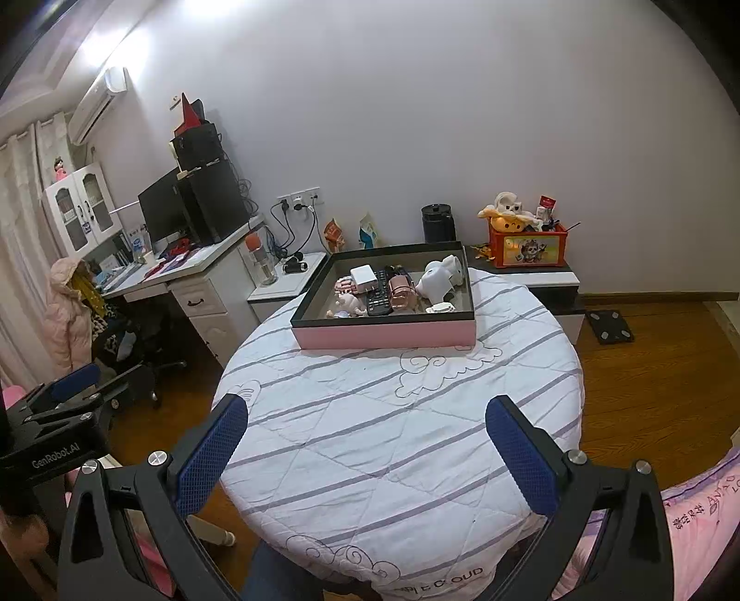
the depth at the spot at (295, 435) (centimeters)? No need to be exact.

33 cm.

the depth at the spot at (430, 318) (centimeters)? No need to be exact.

38 cm.

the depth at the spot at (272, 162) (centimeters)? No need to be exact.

122 cm.

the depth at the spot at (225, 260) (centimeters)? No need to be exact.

115 cm.

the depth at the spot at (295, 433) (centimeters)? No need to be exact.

33 cm.

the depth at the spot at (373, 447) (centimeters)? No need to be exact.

30 cm.

